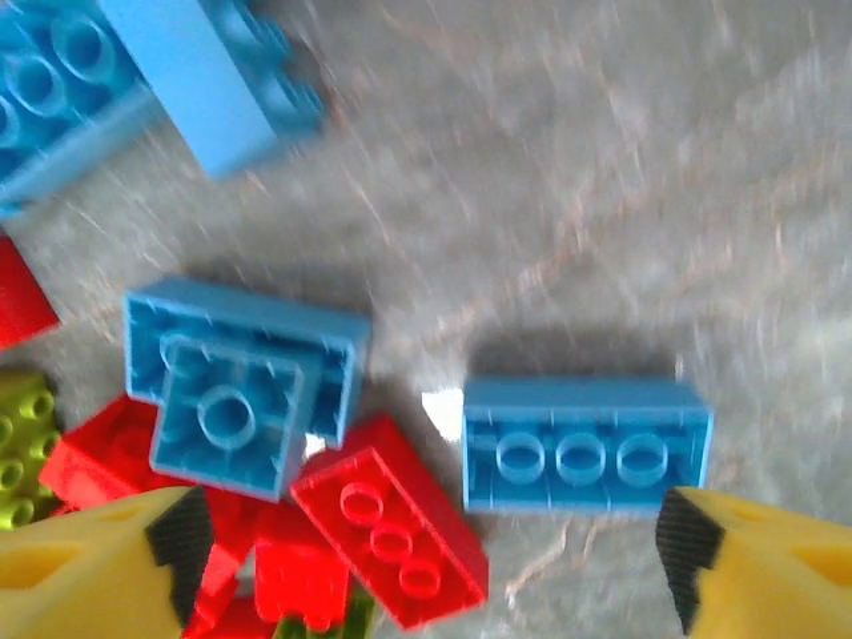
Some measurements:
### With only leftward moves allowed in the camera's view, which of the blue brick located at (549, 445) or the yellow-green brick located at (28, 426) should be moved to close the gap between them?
The blue brick.

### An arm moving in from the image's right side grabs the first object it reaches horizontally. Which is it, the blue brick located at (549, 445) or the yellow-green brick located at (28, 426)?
The blue brick.

